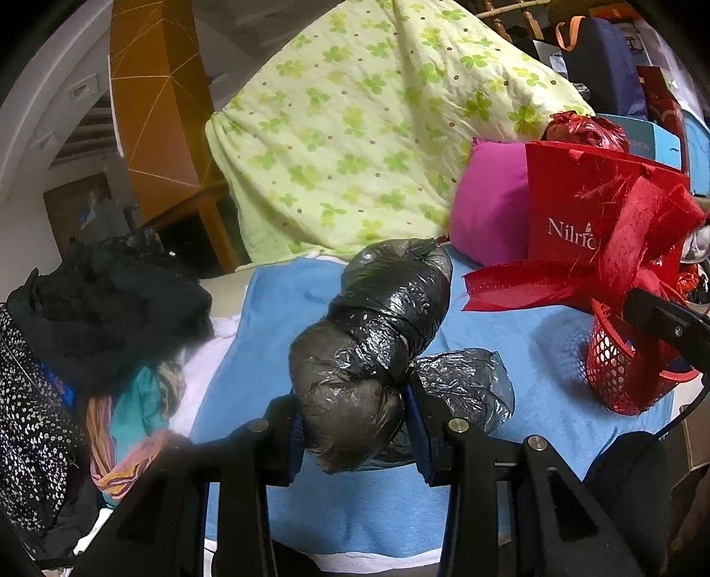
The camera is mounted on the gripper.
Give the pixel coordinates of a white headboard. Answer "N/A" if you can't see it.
N/A
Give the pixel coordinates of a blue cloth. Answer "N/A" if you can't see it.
510,329
